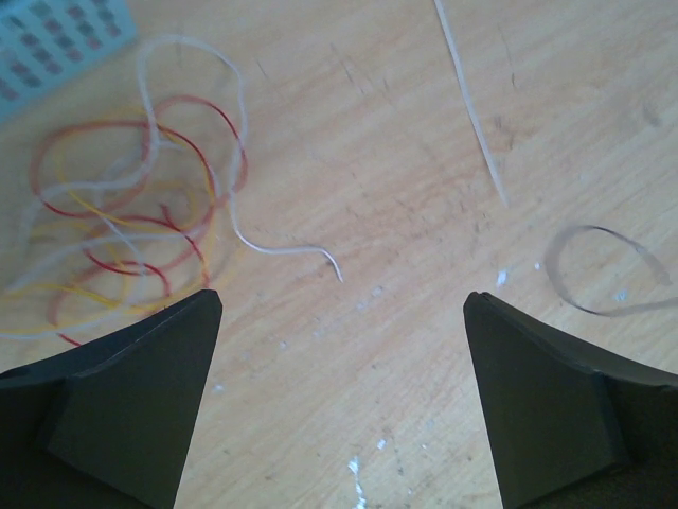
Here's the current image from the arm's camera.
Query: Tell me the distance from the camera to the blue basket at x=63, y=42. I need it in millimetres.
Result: 243
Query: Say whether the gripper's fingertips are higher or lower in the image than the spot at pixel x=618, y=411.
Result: higher
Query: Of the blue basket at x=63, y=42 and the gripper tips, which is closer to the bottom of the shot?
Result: the gripper tips
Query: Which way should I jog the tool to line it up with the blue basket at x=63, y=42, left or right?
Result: left
